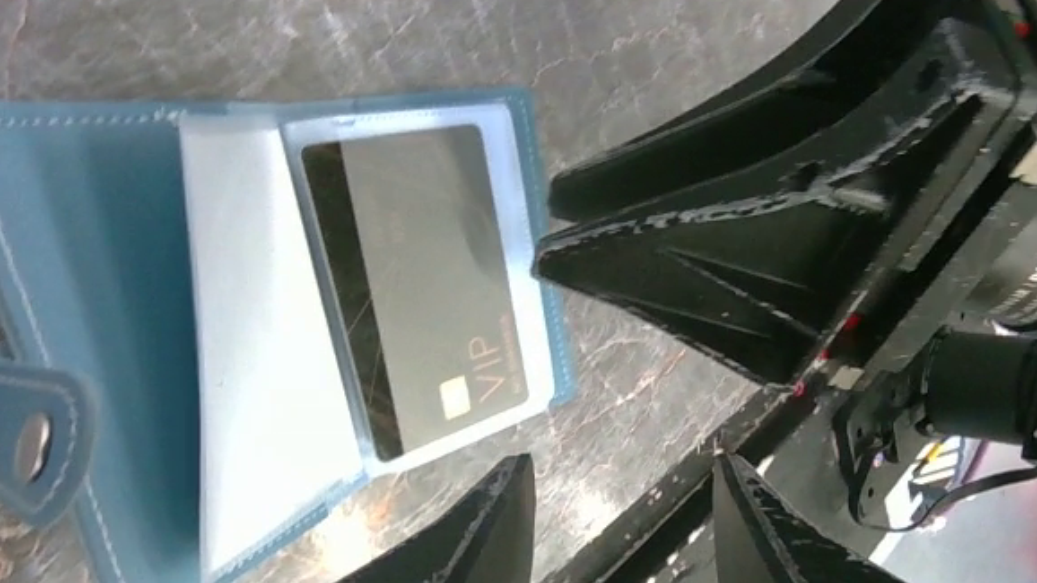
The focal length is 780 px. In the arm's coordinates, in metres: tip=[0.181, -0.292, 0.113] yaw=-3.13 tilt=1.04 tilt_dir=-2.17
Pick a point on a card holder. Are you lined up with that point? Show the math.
Card holder: at (63, 169)
Where the gripper would land if it went straight down: (393, 423)
Offset right in the picture ≈ -0.071 m
Offset up in the picture ≈ 0.060 m
Picture right, in the arm's axes = (cos(yaw), sin(yaw)) = (cos(-3.13), sin(-3.13)) = (-1.000, -0.012)
Picture up, in the arm's axes = (-sin(yaw), cos(yaw)) = (0.012, -1.000)
Move = offset right * picture right + offset up * picture up = -0.071 * (-1.000, -0.012) + 0.060 * (0.012, -1.000) = (0.072, -0.059) m
Target = tip + move = (0.181, -0.292) + (0.072, -0.059) = (0.253, -0.351) m
Length of the move = sqrt(0.072^2 + (-0.059)^2) = 0.093 m
Lined up (within 0.02 m)? 0.093 >= 0.02, so no
